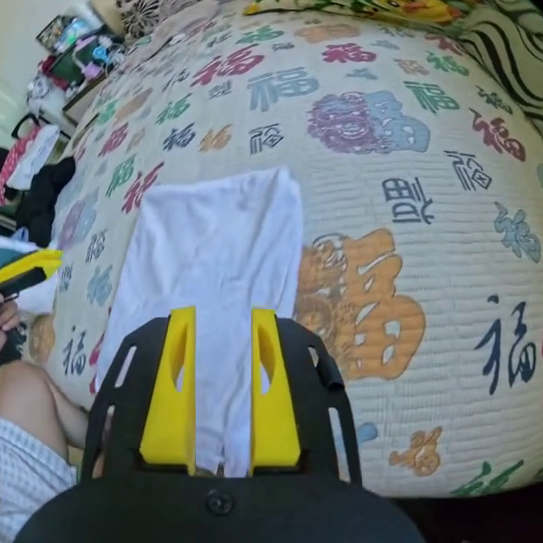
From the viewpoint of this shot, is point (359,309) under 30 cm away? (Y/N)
Y
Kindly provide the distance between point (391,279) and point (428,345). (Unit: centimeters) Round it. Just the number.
7
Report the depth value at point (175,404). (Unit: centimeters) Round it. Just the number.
6
